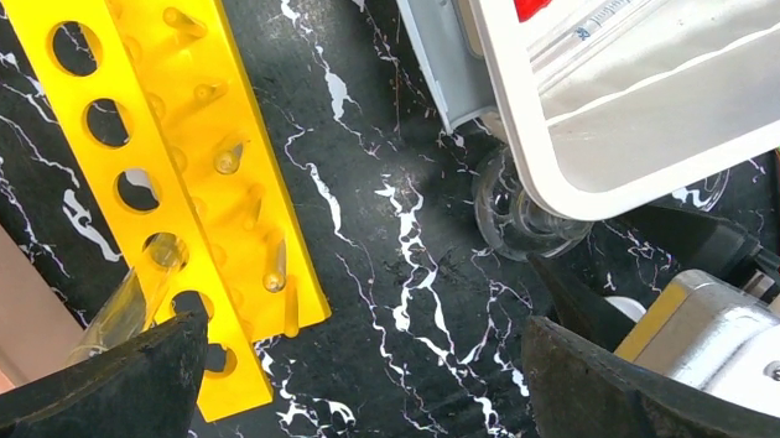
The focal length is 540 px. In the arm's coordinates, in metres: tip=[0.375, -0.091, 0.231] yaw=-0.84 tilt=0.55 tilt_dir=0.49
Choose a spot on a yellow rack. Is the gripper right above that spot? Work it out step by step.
Yellow rack: at (227, 94)
Spot straight below the gripper: (317, 178)
Error right in the picture: about -0.052 m
Error up in the picture: about 0.053 m
Picture right, in the arm's axes = (cos(yaw), sin(yaw)) = (cos(-0.84), sin(-0.84)) = (0.667, -0.745)
Picture up, in the arm's axes = (-sin(yaw), cos(yaw)) = (0.745, 0.667)
Move = error right * picture right + error up * picture up = -0.052 * (0.667, -0.745) + 0.053 * (0.745, 0.667) = (0.005, 0.074) m
New position = tip + move = (0.375, -0.091) + (0.005, 0.074) = (0.380, -0.017) m
Length of the move = sqrt(0.005^2 + 0.074^2) = 0.074 m
Lined up (within 0.02 m)? 0.074 >= 0.02, so no
